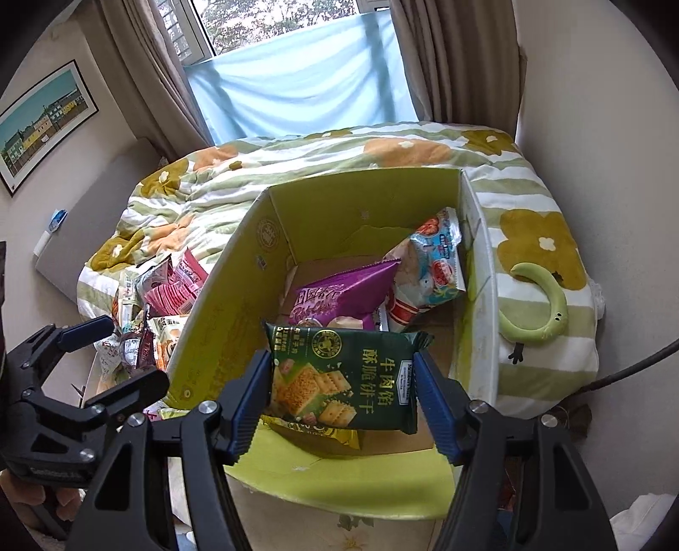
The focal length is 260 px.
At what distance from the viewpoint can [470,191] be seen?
0.711 feet

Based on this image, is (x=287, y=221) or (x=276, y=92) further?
(x=276, y=92)

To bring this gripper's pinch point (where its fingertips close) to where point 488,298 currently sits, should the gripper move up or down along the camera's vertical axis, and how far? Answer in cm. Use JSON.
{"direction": "up", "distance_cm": 2.9}

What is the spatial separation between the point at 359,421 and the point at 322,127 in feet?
5.12

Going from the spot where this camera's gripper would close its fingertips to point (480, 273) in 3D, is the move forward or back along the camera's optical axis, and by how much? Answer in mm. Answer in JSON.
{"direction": "forward", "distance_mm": 57}

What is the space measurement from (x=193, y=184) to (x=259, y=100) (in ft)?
2.13

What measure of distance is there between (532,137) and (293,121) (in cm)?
128.6

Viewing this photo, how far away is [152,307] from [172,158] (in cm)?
156.5

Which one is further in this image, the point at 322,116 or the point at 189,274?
the point at 322,116

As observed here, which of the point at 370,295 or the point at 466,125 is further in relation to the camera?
the point at 466,125

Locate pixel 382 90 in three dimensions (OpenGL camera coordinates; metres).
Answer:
(0.222, 1.057, -1.079)

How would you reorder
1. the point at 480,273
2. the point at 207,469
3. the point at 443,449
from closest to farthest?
the point at 207,469 < the point at 443,449 < the point at 480,273

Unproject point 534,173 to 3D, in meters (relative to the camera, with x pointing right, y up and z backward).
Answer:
(0.650, 0.386, -0.628)

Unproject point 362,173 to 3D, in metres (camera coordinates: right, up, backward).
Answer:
(0.025, 0.136, -0.286)

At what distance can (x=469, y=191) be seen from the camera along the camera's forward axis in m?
0.22

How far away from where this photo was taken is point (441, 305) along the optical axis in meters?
0.28

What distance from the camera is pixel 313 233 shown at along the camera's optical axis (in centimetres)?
35.4

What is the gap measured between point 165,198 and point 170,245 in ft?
1.17

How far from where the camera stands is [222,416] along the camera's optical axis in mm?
68

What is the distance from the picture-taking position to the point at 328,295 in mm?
236

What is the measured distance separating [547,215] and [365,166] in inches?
23.67

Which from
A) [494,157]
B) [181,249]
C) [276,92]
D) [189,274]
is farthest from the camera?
[276,92]

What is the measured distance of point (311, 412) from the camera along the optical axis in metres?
0.10

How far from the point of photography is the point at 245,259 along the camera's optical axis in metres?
0.28

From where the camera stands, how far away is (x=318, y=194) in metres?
0.31

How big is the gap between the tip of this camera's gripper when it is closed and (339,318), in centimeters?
9.4

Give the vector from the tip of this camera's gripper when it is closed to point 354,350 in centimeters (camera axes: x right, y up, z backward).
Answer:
(0.5, 1.0, 1.9)
